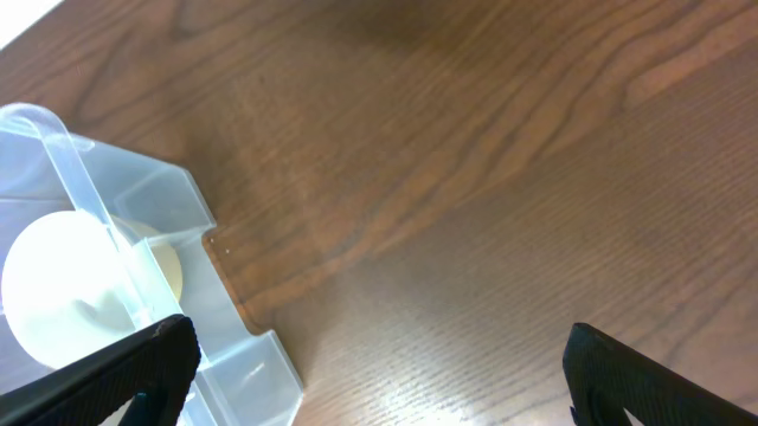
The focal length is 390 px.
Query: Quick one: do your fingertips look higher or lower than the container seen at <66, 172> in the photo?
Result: Lower.
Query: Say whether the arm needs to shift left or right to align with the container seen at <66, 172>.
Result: left
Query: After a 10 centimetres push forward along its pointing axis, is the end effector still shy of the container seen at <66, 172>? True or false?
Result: True.
